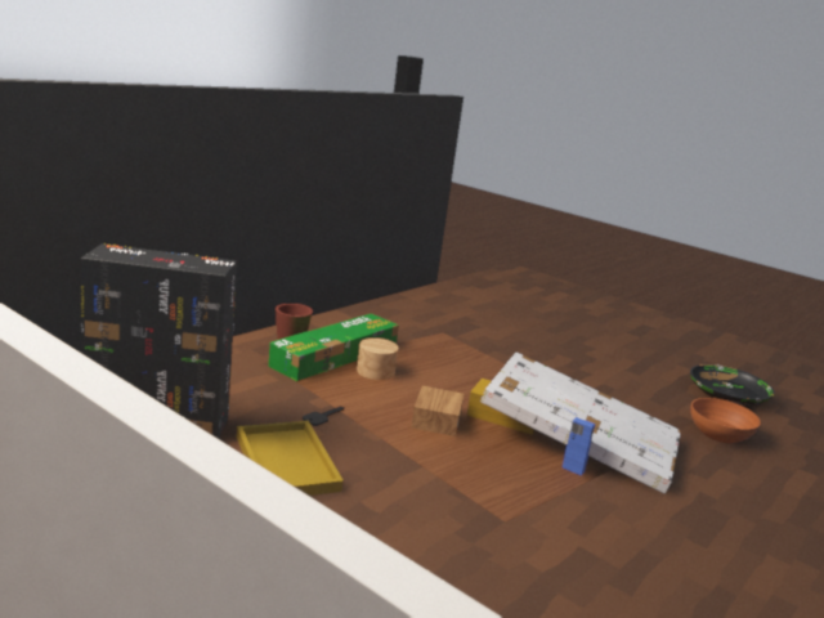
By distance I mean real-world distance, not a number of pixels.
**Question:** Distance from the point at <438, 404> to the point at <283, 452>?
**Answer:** 19cm.

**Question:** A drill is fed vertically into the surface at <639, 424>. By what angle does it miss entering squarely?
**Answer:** 11°.

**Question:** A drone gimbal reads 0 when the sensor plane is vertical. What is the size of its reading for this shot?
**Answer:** 19°.

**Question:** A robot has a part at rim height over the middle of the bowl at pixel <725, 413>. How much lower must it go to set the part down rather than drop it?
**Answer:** 2cm.

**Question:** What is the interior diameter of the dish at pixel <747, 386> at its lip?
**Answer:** 11cm.

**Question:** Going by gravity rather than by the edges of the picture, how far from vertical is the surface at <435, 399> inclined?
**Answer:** 90°.

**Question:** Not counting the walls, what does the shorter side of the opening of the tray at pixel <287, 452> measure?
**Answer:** 7cm.

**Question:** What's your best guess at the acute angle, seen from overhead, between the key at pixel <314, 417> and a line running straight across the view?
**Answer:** 50°.

